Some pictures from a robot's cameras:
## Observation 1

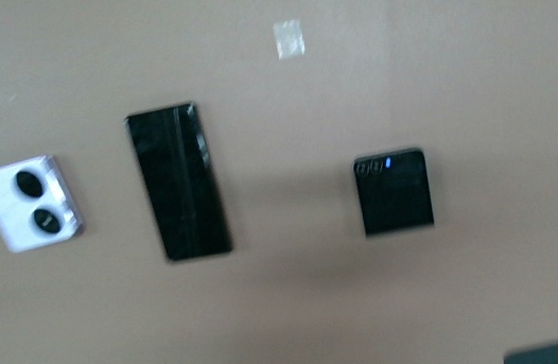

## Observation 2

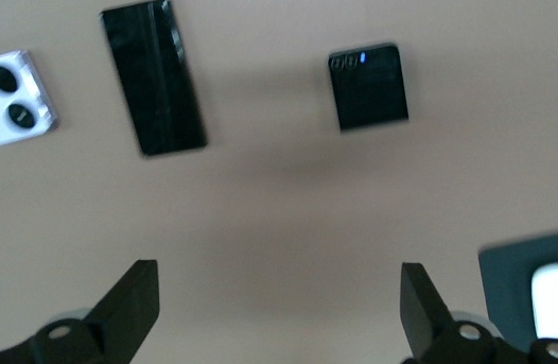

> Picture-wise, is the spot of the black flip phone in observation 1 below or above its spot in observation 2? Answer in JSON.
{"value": "below"}
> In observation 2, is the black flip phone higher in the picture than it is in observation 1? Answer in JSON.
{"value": "yes"}
